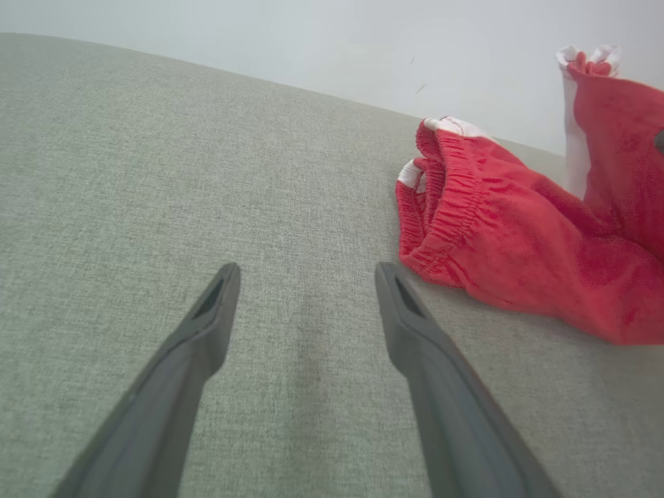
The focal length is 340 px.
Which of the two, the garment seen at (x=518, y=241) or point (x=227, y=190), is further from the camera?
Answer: point (x=227, y=190)
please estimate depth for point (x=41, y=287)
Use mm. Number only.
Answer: 130
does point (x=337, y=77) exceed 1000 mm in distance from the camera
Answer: no
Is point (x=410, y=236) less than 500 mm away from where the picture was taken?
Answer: yes
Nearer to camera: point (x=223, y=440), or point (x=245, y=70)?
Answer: point (x=223, y=440)
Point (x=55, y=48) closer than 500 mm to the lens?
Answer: yes
